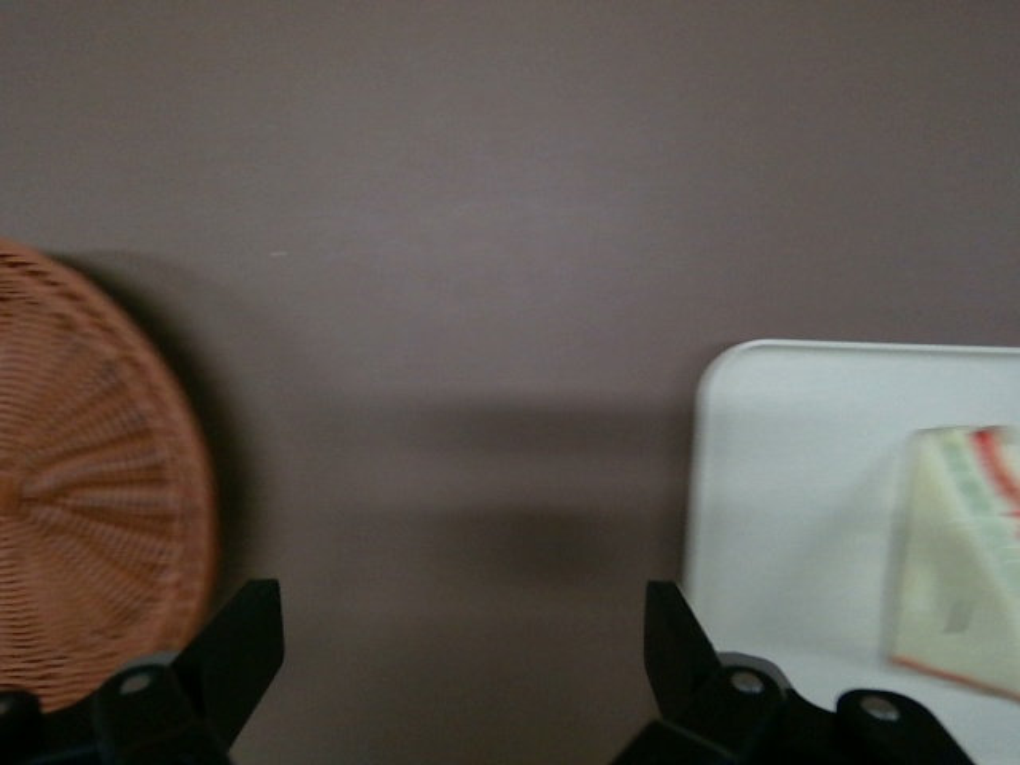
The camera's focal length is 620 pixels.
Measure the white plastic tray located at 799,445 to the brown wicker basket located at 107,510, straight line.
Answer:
40.3 centimetres
